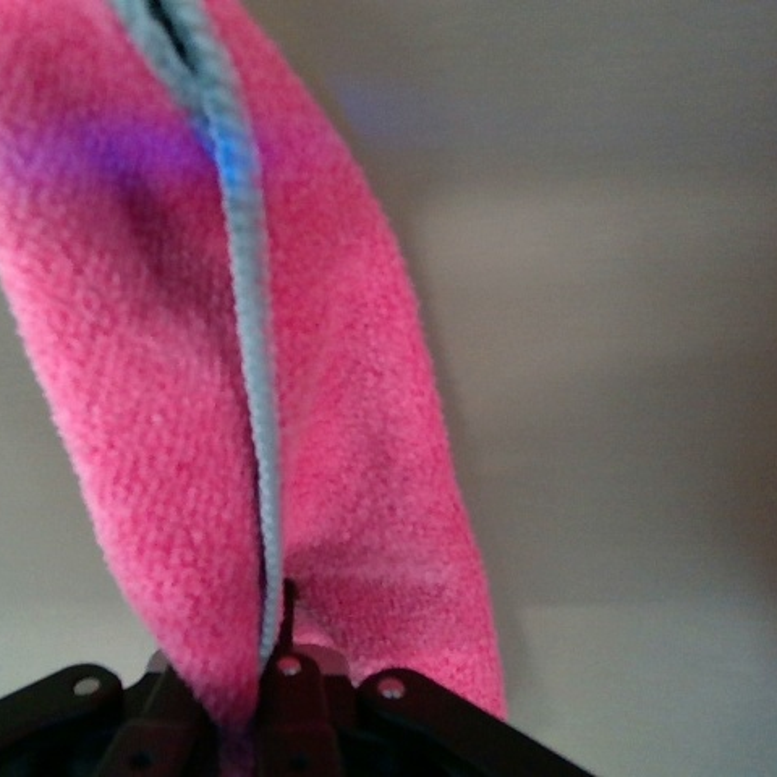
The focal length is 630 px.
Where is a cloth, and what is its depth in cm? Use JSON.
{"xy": [188, 403], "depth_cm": 10.2}
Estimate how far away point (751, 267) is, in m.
0.115
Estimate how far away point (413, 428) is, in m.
0.123
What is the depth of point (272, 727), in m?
0.093
